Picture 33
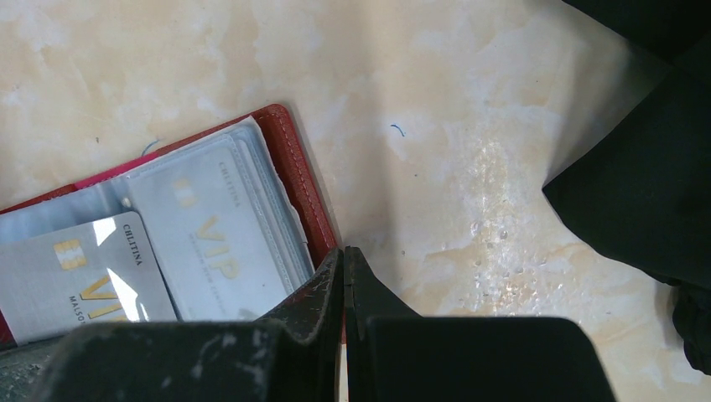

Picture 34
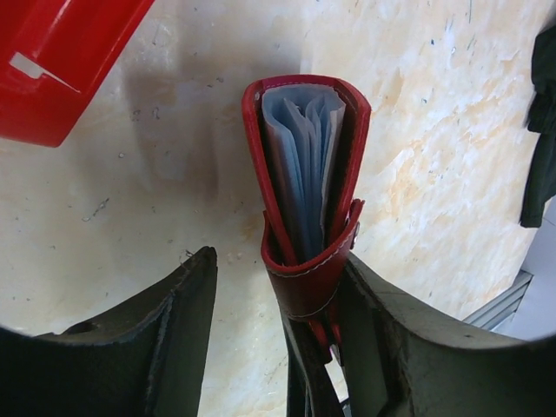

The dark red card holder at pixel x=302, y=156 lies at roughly 12.7cm from the camera.
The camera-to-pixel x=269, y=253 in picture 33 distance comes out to 14.9cm.
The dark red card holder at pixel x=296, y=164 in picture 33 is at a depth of 14.7cm.
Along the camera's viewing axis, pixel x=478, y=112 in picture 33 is 13.7cm out.
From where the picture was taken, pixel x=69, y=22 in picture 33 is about 14.8cm away.
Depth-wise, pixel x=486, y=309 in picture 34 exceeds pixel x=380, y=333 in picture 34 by 46.4cm.
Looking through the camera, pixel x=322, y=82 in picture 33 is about 14.2cm away.
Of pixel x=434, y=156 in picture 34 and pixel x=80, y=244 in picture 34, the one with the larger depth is pixel x=434, y=156 in picture 34.
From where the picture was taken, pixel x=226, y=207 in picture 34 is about 17.1cm away.
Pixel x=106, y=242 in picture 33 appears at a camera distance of 15.0cm.
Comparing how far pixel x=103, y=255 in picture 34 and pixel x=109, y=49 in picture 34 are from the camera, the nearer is pixel x=109, y=49 in picture 34.
